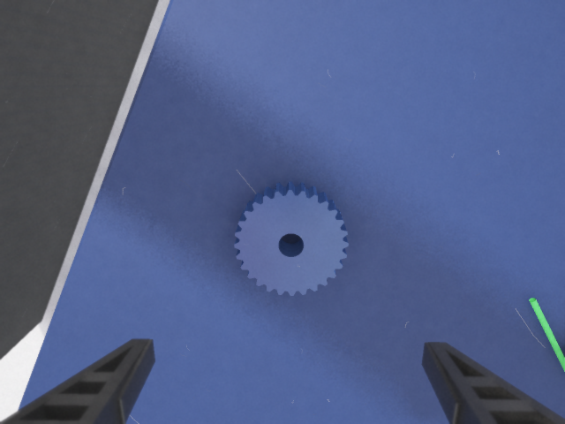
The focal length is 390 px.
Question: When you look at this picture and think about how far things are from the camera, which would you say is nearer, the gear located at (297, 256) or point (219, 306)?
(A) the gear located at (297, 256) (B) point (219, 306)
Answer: (A)

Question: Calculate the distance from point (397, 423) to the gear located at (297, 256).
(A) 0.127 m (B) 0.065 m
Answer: (A)

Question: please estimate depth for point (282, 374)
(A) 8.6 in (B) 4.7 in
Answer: (A)

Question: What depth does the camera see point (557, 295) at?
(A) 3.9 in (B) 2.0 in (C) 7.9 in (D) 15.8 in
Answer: (C)

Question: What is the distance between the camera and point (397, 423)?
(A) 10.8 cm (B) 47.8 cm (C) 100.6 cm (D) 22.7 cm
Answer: (D)

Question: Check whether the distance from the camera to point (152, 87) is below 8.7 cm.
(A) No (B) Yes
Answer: (A)

